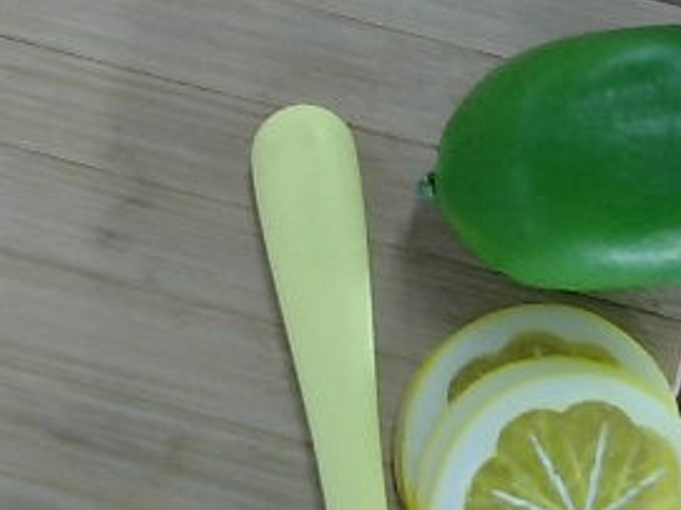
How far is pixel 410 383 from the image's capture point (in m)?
0.246

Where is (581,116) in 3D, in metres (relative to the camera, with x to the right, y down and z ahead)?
(0.042, -0.024, 0.201)

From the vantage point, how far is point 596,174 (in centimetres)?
20.1

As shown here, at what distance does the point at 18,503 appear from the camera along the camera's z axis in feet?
0.845

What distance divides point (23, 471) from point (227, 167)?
78 mm

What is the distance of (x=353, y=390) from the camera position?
24.2cm

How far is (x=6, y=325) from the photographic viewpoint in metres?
0.256

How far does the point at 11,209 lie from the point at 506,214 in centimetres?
11.0

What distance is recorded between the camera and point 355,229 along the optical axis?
24.1 cm

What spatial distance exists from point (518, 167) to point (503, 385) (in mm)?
50

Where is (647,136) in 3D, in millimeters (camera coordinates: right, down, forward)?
(54, -21, 200)

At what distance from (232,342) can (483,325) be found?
0.176 ft

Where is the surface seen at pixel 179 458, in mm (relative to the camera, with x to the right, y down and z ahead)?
(-34, 43, 254)

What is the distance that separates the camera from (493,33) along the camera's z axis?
244 millimetres

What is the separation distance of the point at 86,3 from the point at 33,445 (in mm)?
95

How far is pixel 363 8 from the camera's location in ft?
0.808

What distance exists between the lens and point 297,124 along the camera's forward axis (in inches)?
9.51
